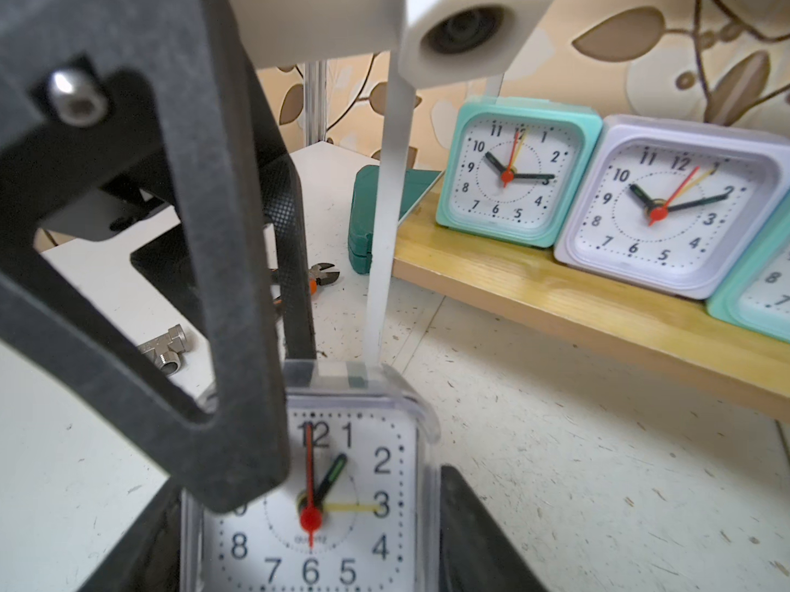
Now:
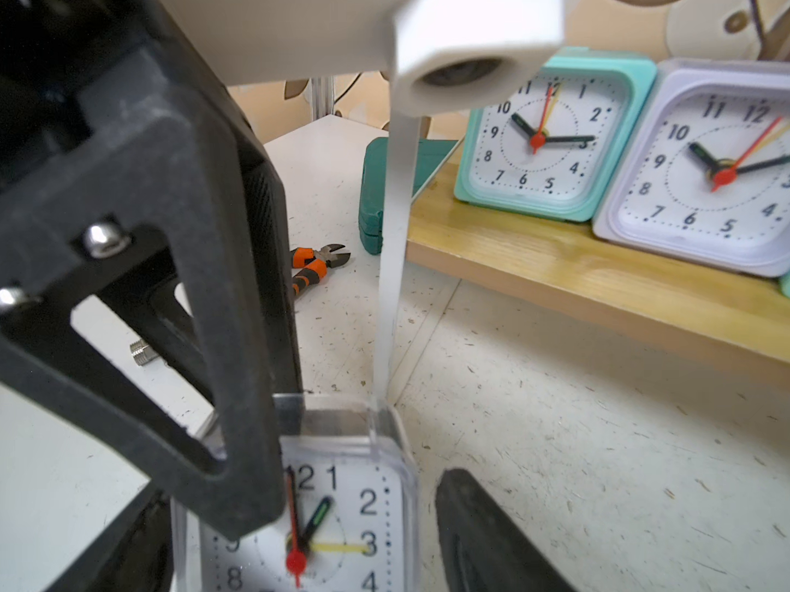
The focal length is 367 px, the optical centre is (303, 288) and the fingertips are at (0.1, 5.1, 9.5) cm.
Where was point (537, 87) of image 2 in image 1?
[507, 131]
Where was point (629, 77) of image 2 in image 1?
[580, 127]
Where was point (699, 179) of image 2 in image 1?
[639, 215]
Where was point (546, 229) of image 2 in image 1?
[515, 253]
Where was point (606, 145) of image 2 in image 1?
[564, 183]
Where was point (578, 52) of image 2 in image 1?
[541, 103]
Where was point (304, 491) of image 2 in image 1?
[318, 448]
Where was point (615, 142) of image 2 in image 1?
[571, 181]
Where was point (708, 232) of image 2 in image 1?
[648, 260]
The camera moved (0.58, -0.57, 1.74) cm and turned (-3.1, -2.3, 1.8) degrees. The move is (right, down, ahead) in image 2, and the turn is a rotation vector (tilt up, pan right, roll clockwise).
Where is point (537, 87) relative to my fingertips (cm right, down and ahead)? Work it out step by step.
Same point in image 1: (507, 131)
Lens distortion: small, but non-square pixels can throw off triangulation
Depth: about 15.2 cm
Right of the camera: about 9.7 cm
Down from the camera: about -7.8 cm
From the fingertips = (right, down, depth) - fingertips = (9.7, -7.8, 15.2) - (0.1, 5.1, 9.5) = (9.6, -12.9, 5.7) cm
Would closing now pinch that exact spot? no
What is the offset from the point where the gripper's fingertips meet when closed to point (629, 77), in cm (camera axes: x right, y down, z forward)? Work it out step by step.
Same point in image 1: (580, 127)
Lens distortion: small
With the camera's turn undone = (580, 127) rotated by (3.1, 2.3, -1.8) degrees = (606, 88)
Shift in x = 606 - 629 = -23 px
Pixels from centre = 606 - 303 = 303 px
Depth = (focal length * move right - pixels from centre * move ahead) / shift = (367 * 0.58 - 303 * 1.74) / (-23) = (212.86 - 527.22) / (-23) = -314.36 / (-23) = 13.7 cm
Right of the camera: about 12.2 cm
Down from the camera: about -7.4 cm
From the fingertips = (right, down, depth) - fingertips = (12.2, -7.4, 13.7) - (0.1, 5.1, 9.5) = (12.1, -12.5, 4.2) cm
Would closing now pinch that exact spot? no
